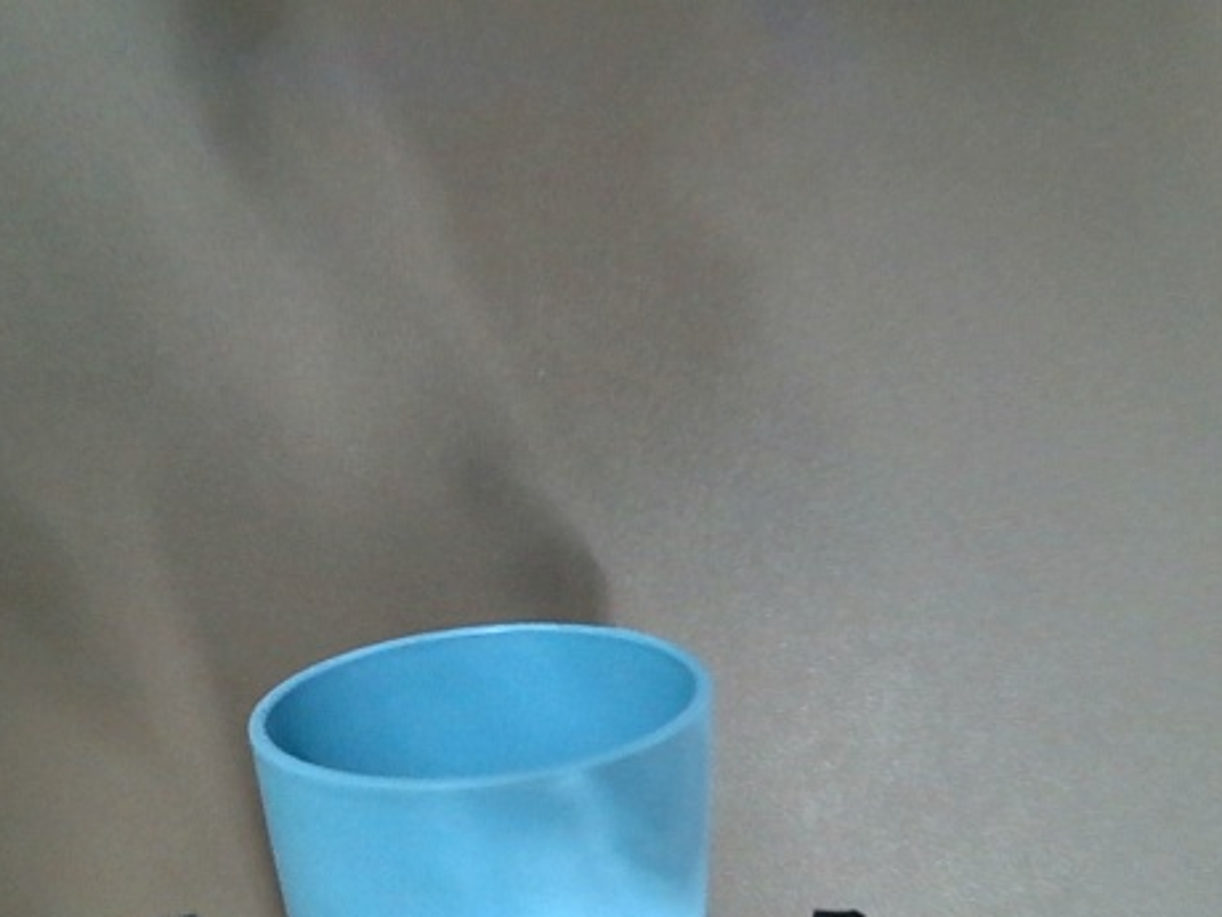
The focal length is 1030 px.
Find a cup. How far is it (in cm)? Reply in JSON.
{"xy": [484, 793], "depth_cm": 13.6}
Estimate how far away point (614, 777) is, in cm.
14.7
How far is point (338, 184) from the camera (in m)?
0.205
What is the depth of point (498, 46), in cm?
20.3
